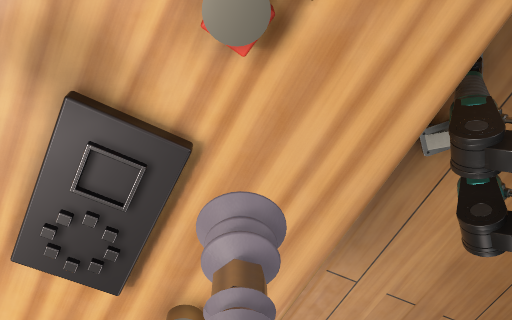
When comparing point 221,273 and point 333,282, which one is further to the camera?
point 333,282

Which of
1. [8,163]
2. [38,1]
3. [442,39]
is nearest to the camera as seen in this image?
[38,1]

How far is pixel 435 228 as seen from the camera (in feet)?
4.93

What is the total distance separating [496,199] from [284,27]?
746 millimetres

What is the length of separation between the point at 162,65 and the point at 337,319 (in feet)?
4.85

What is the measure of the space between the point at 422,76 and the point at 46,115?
402mm

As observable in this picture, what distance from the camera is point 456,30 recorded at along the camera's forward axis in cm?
45.0

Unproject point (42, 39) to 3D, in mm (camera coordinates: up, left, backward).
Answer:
(119, 211, -443)

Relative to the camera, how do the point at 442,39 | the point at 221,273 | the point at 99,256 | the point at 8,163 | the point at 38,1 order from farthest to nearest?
the point at 99,256 > the point at 8,163 > the point at 442,39 > the point at 38,1 > the point at 221,273

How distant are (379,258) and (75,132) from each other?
4.285ft

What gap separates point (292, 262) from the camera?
23.20 inches

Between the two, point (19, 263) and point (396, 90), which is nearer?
point (396, 90)

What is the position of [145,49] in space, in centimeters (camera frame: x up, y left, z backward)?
(11.1, 11.1, -45.0)

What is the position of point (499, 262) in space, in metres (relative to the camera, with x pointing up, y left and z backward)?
(-0.362, -0.859, -1.582)

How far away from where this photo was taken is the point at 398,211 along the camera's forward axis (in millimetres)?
1464

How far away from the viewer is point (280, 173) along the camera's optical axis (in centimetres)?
52.4

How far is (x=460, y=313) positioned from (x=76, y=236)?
1.61 metres

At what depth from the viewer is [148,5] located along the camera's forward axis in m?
0.43

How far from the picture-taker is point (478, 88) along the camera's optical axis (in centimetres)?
101.3

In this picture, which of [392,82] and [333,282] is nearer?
[392,82]

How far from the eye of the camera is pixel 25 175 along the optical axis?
1.691 ft

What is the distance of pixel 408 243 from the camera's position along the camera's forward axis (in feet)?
5.02

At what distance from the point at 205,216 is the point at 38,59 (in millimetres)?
409
